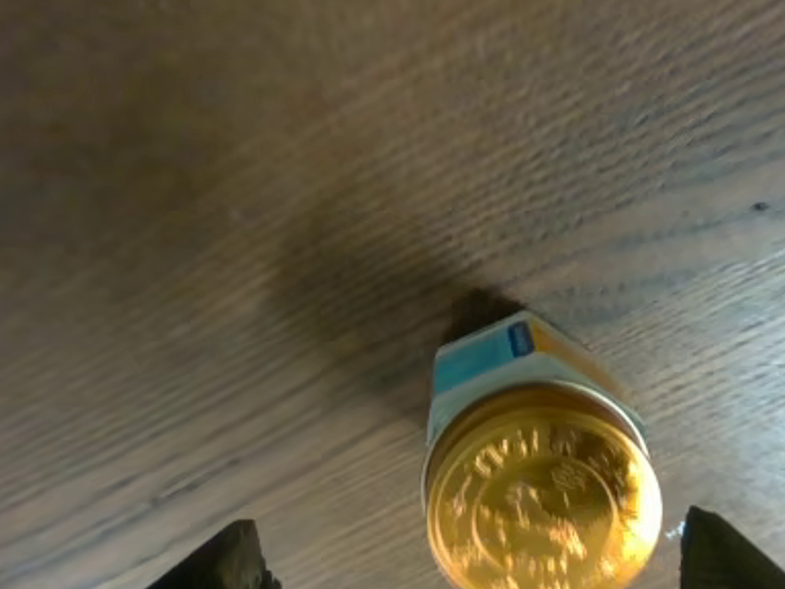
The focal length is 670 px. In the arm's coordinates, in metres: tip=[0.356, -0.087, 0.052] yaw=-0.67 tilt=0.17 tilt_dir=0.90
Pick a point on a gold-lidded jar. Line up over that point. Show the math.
Gold-lidded jar: at (540, 489)
Going straight down, the gripper lands at: (445, 512)
Error right in the image ~ 0.015 m
Error up in the image ~ 0.005 m
Image right, in the arm's axes = (cos(yaw), sin(yaw)) = (cos(-0.67), sin(-0.67)) = (0.784, -0.621)
Image up, in the arm's axes = (-sin(yaw), cos(yaw)) = (0.621, 0.784)
Move = error right * image right + error up * image up = 0.015 * (0.784, -0.621) + 0.005 * (0.621, 0.784) = (0.015, -0.005) m
Target = tip + move = (0.356, -0.087) + (0.015, -0.005) = (0.371, -0.092) m
Distance to move = sqrt(0.015**2 + (-0.005)**2) = 0.016 m
Lined up already (within 0.02 m)? 0.016 < 0.02, so yes
